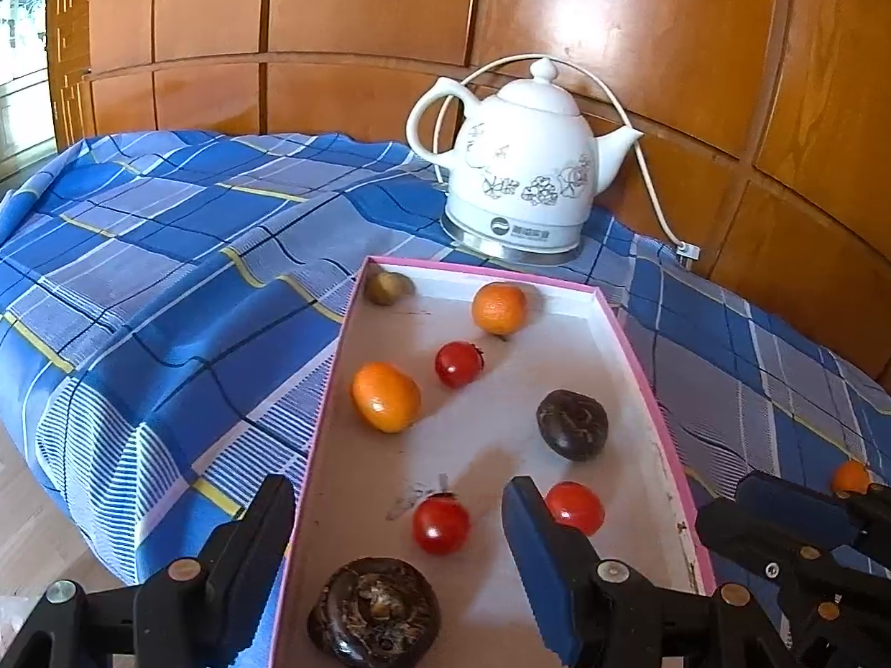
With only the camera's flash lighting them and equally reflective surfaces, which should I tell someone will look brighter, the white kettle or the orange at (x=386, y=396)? the orange
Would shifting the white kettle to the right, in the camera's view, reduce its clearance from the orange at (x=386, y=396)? no
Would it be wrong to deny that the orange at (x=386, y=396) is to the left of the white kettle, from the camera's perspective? yes
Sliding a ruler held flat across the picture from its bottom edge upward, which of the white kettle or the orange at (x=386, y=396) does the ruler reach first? the orange
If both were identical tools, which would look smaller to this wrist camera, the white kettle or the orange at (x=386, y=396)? the white kettle
